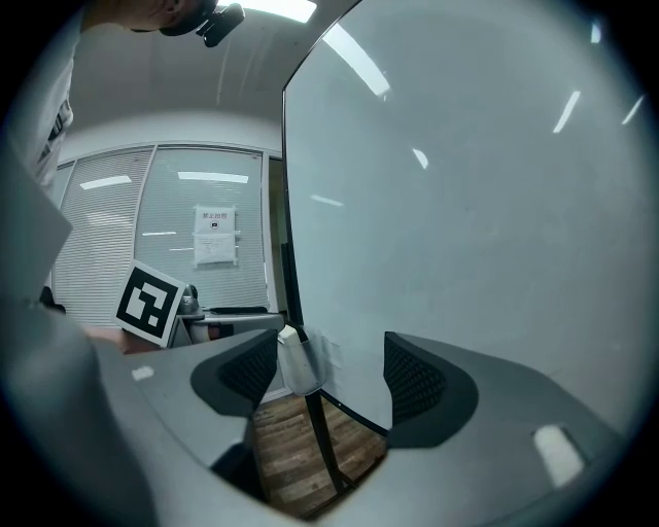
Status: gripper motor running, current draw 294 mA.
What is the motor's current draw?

294 mA.

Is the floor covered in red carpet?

No, it looks like brown wood.

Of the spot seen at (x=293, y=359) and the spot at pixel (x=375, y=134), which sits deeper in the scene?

the spot seen at (x=293, y=359)

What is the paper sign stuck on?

The window with blinds.

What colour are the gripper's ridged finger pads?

The ridged finger pads are black.

